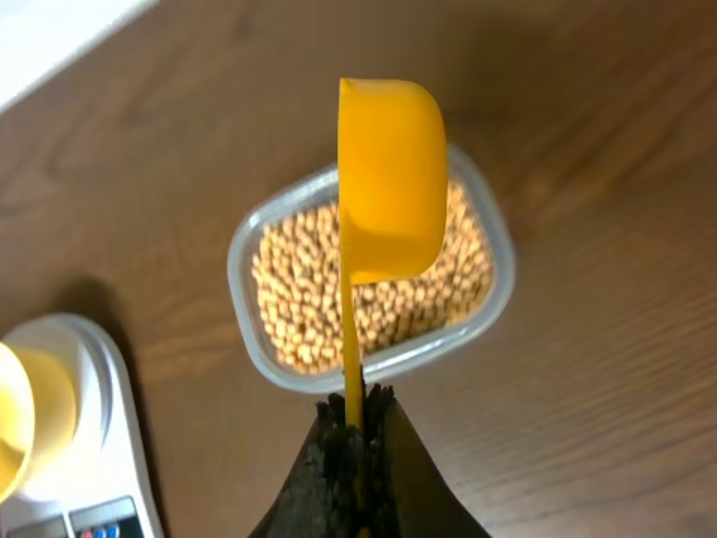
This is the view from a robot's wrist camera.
Question: I need to know which is nearer the camera, point (303, 138) or point (457, 241). Tell me briefly.
Answer: Going with point (457, 241).

Question: For this image, determine the depth of point (366, 360). Tell me briefly.
Answer: Somewhere near 265 mm.

Question: Is it more than 600 mm from the camera to point (309, 59)? Yes or no?
Answer: no

Question: From this vantage point, how far off is point (553, 81)? Tell me briefly.
Answer: 323 mm.

